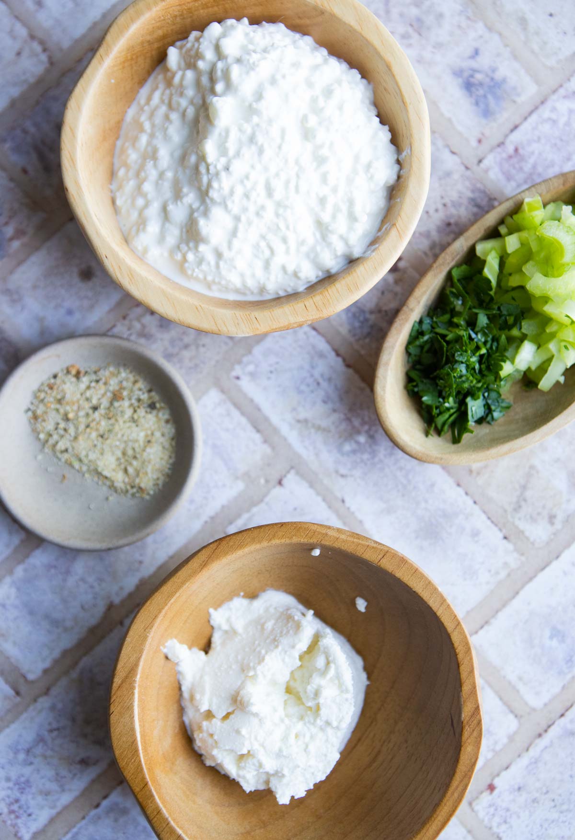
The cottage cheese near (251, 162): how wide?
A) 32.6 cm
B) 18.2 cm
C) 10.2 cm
C
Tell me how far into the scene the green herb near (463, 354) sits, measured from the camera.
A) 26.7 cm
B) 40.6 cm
B
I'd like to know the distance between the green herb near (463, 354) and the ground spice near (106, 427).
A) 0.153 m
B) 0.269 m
A
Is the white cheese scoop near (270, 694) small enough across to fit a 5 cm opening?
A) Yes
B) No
B
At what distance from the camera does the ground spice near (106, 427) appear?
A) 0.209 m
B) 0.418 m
B
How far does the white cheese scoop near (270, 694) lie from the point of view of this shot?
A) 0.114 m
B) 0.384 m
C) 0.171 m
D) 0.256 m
B
